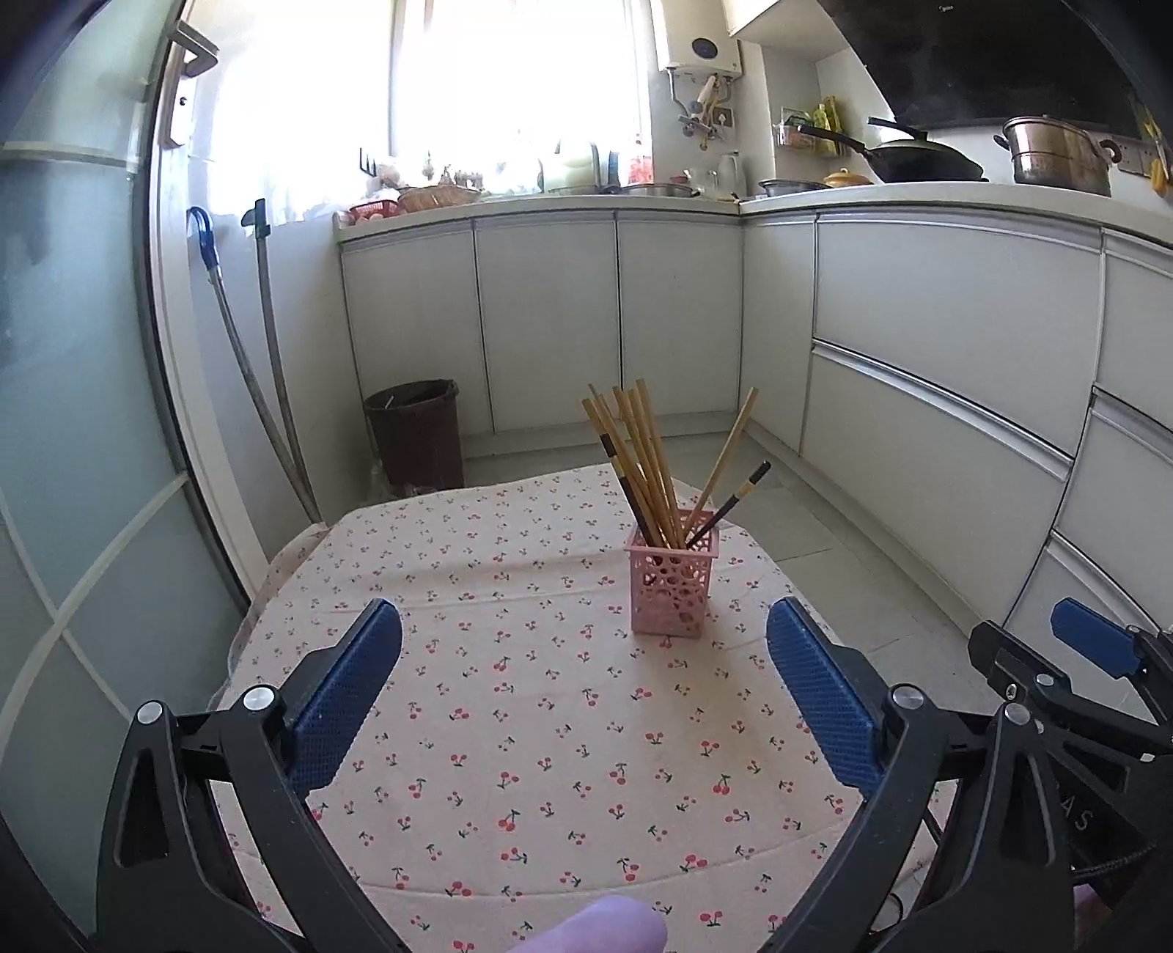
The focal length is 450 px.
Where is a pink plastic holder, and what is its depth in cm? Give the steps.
Location: (669, 580)
Opposite edges: (631, 582), (709, 582)
Span in the image = 709 − 631 = 78 px
Physical span ≈ 6.7 cm
Depth = focal length × physical span / span in the image = 450 × 6.7 / 78 = 38.7 cm
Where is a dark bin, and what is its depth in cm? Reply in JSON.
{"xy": [413, 418], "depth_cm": 102.0}
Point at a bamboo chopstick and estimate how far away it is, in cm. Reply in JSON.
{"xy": [734, 438], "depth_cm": 38.6}
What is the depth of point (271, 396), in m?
0.671
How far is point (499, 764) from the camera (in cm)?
28.7
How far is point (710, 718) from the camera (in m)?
0.315
